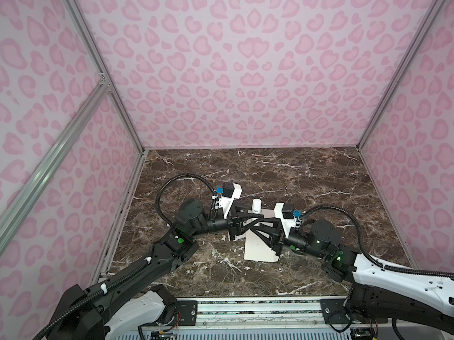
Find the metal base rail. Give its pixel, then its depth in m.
(294, 311), 0.762 m
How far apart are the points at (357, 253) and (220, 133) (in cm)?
84.2
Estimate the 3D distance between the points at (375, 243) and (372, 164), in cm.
45.5
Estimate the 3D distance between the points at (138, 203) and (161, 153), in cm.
31.0
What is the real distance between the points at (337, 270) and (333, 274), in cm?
1.3
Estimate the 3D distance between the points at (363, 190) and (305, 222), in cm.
58.8
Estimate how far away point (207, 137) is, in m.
1.221
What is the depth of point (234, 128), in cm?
118.0
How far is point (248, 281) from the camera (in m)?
0.813
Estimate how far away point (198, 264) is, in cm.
85.4
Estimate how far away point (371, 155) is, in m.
1.197
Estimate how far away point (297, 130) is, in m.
1.195
